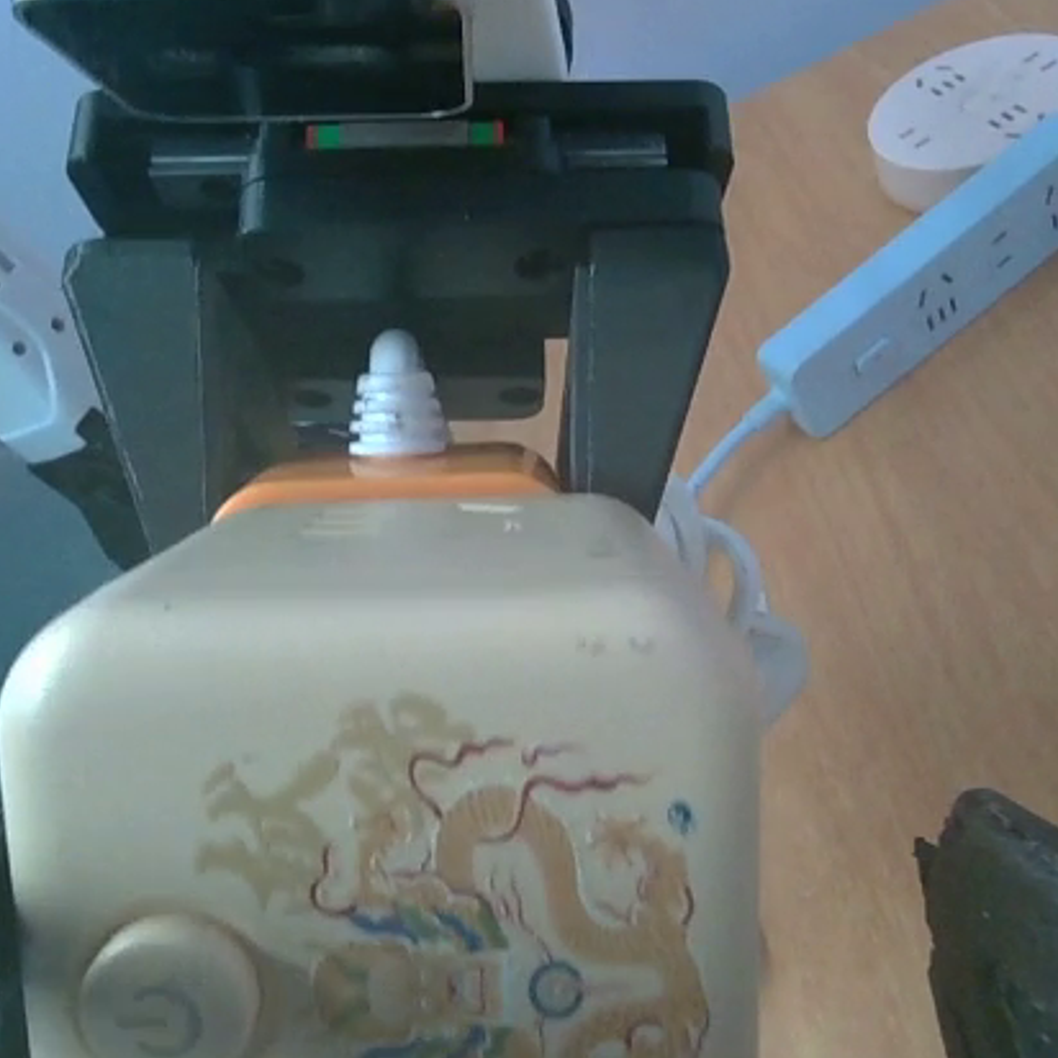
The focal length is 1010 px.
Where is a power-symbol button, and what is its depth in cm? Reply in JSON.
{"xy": [170, 992], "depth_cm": 7.1}
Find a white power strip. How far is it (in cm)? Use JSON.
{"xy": [1043, 191], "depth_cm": 41.5}
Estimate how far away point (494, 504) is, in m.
0.12
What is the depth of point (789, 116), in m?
0.59
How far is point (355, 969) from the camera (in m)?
0.07
